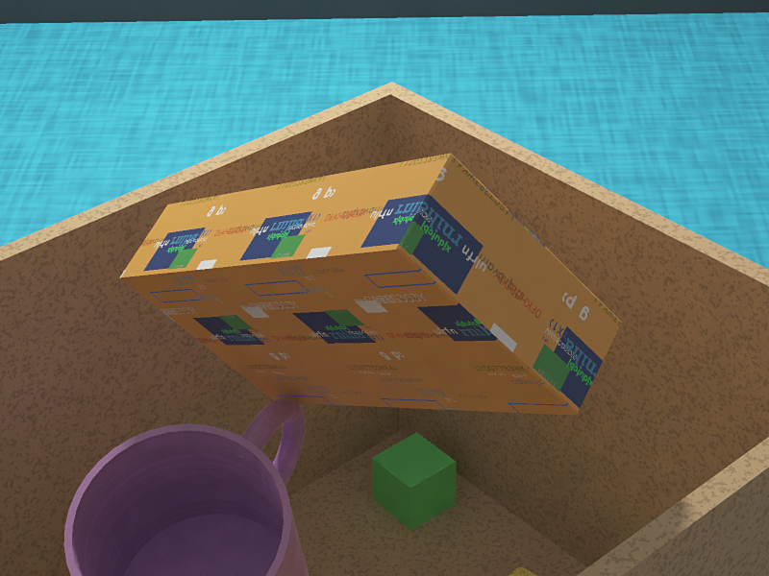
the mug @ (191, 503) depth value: 63.6 cm.
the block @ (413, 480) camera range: 76.0 cm.
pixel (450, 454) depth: 80.8 cm.
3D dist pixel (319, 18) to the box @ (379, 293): 87.4 cm.
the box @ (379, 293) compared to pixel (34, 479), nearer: The box @ (379, 293).
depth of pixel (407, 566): 75.3 cm.
